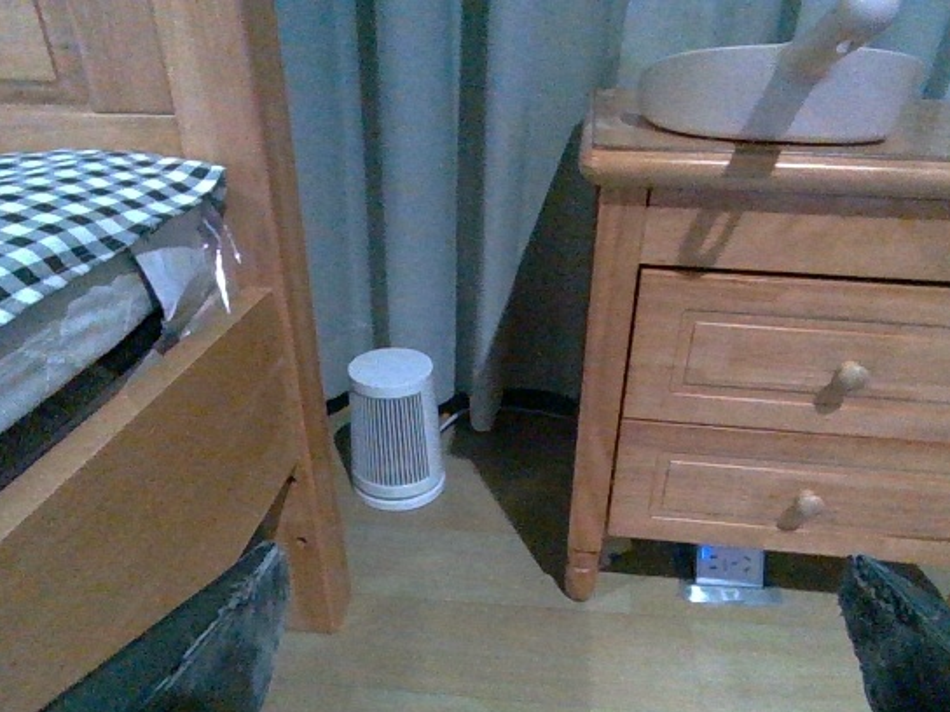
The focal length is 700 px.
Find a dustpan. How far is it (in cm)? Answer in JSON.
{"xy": [781, 88], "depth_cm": 51.7}
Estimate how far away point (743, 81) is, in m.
0.53
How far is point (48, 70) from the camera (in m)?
0.47
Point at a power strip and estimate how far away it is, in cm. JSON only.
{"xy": [727, 568], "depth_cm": 81.5}
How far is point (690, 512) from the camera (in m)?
0.71
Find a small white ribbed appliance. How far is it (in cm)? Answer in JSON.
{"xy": [392, 430], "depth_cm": 91.7}
